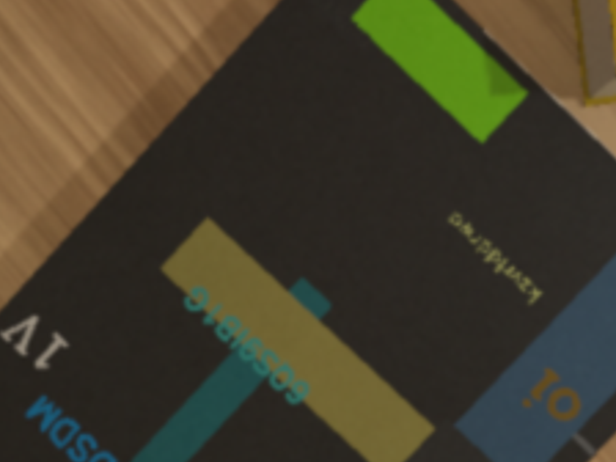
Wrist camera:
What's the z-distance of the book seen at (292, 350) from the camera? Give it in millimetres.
186 millimetres.
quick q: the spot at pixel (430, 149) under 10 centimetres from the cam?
No.
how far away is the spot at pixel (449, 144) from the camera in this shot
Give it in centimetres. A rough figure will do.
19 centimetres.
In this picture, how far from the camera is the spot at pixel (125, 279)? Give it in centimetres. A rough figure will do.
19 centimetres.
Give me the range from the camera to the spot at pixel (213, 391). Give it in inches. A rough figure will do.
7 inches.
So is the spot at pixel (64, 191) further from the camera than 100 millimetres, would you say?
Yes.
